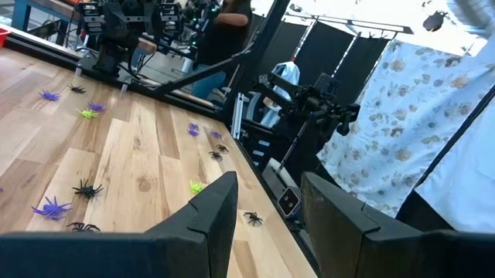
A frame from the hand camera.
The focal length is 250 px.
Getting the TCP in line with the purple spider at x=52, y=211 takes 8.8 inches to the left and 4.2 inches down.
From the hand's current position, the black spider at x=85, y=190 is to the left.
Along the camera's viewing axis, the purple spider at x=52, y=211 is 10.6 inches out.
The forward distance from the fingertips along the approach axis to the black spider at x=85, y=190 is 7.0 inches.
On the wrist cam picture, the black spider at x=85, y=190 is away from where the fingers aim, vertically, by 4.3 inches down.
